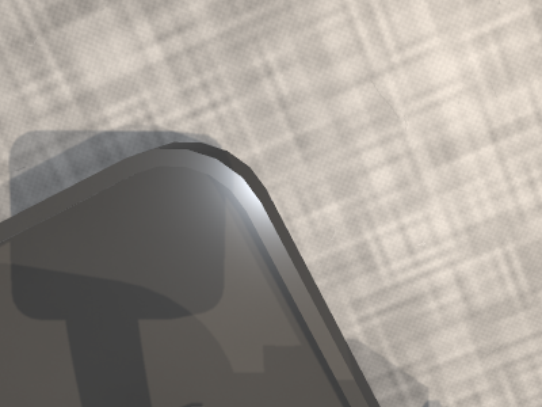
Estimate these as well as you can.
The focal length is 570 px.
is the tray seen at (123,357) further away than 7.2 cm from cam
Yes
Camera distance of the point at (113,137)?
It's about 17.1 cm away.
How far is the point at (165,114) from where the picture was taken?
That's 16.9 cm.
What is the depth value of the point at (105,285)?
Roughly 17.6 cm from the viewpoint.
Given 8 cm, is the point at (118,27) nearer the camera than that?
No
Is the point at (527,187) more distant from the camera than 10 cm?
Yes
